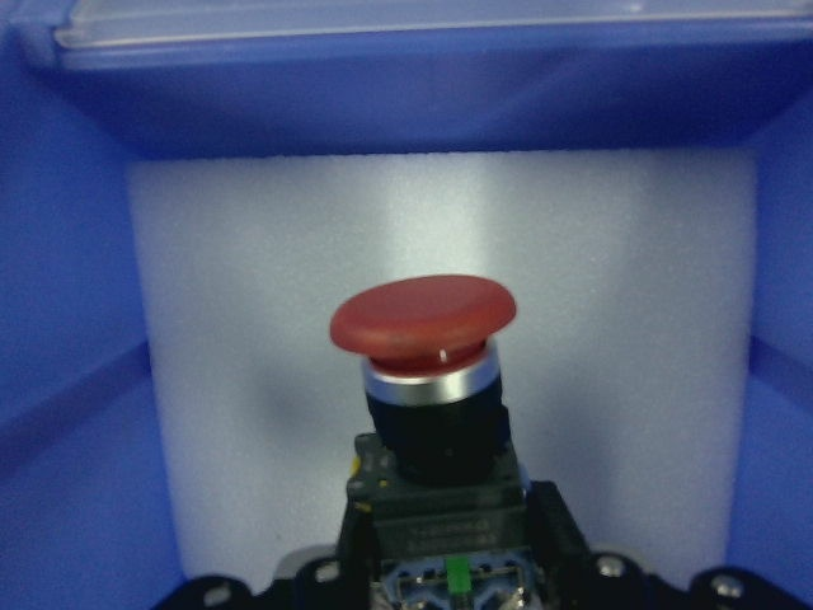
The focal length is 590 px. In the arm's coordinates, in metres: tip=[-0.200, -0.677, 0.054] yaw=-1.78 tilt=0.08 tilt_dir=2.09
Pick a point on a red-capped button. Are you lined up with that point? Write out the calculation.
Red-capped button: pixel (419, 324)
Where the gripper would land: (452, 517)
Gap right in the image ≈ -0.007 m
Gap up in the image ≈ 0.060 m
Image right, in the arm's axes = (cos(yaw), sin(yaw)) = (cos(-1.78), sin(-1.78)) = (-0.208, -0.978)
Image up, in the arm's axes = (-sin(yaw), cos(yaw)) = (0.978, -0.208)
Move = gap right * image right + gap up * image up = -0.007 * (-0.208, -0.978) + 0.060 * (0.978, -0.208) = (0.060, -0.006) m
Goal = tip + move = (-0.200, -0.677) + (0.060, -0.006) = (-0.140, -0.683) m
Length of the move = sqrt(0.060^2 + (-0.006)^2) = 0.060 m
Lined up (within 0.02 m)? 0.060 >= 0.02, so no
